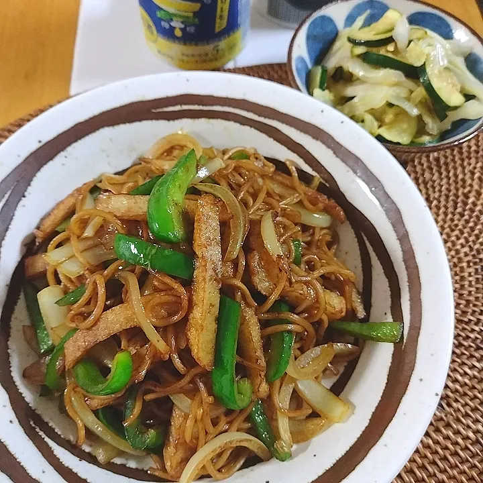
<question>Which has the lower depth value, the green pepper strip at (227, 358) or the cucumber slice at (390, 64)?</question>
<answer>The green pepper strip.</answer>
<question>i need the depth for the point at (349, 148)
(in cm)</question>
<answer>~43.0 centimeters.</answer>
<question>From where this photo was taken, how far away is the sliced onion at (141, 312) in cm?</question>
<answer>~37.7 centimeters.</answer>
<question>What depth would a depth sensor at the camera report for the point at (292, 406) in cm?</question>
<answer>~41.0 centimeters.</answer>
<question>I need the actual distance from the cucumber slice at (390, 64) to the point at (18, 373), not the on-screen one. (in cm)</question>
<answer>~32.8 centimeters.</answer>
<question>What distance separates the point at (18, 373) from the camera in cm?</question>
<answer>~39.3 centimeters.</answer>
